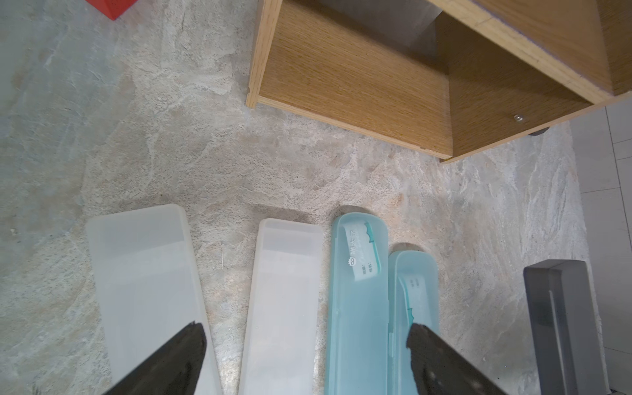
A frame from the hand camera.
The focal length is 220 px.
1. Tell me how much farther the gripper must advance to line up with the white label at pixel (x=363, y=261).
About 14.3 centimeters along the axis.
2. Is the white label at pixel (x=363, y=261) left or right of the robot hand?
I'd say right.
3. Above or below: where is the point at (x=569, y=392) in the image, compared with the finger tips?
The point at (x=569, y=392) appears below the finger tips in the image.
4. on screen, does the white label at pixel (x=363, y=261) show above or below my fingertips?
The white label at pixel (x=363, y=261) appears above the fingertips in the picture.
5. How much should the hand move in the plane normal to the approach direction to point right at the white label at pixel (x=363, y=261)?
The gripper should go 6.6 centimeters right and 8.4 centimeters down.
